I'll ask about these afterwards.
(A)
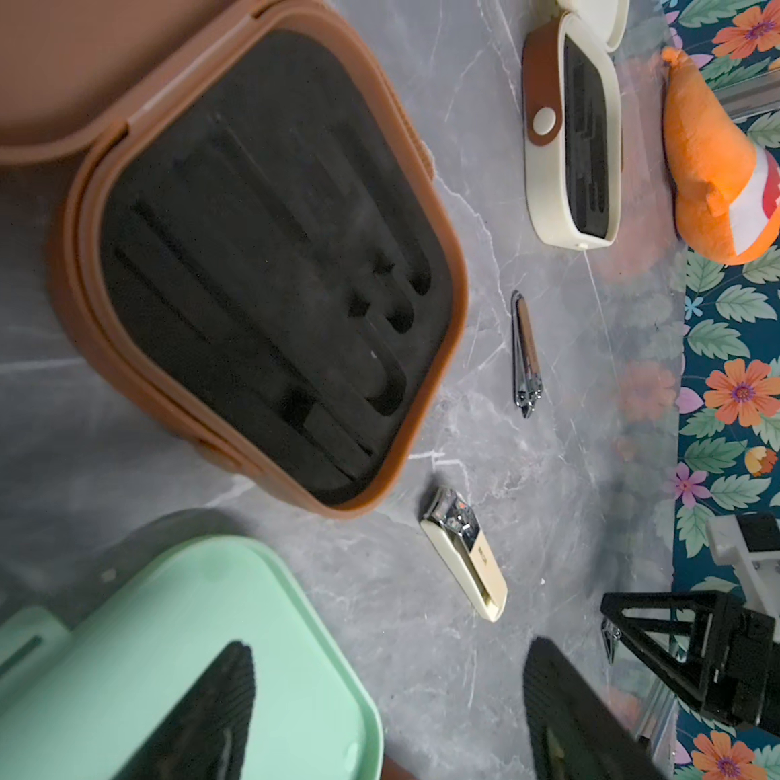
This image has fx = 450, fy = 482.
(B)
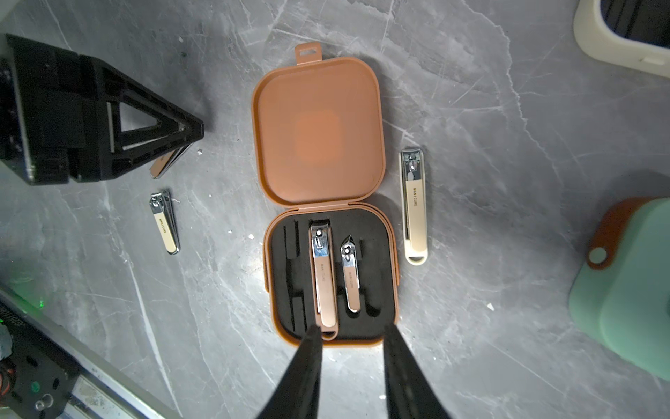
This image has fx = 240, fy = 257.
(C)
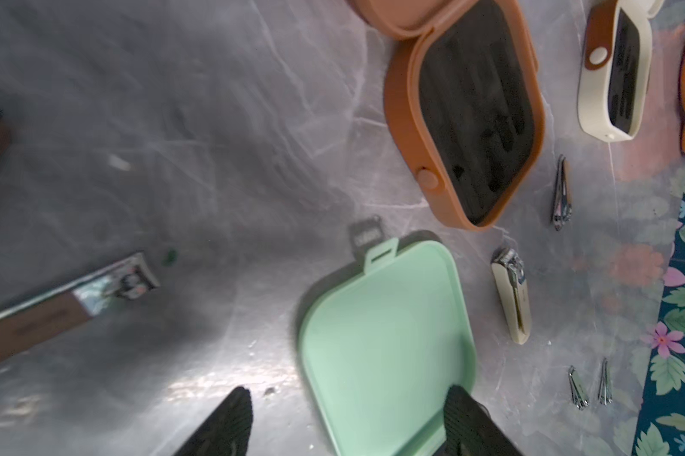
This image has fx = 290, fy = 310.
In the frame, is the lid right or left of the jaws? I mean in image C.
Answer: Right
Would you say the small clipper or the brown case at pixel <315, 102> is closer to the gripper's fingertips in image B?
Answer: The small clipper
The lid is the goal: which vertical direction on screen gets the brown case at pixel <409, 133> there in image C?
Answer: Down
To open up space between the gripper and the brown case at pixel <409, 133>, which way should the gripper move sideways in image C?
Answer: Left
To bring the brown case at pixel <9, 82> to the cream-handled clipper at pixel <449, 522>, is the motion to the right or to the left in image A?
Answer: Right
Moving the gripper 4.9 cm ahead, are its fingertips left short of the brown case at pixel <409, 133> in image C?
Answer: Yes
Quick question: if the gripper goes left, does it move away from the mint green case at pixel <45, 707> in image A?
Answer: No
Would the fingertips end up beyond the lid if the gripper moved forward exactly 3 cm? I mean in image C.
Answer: No
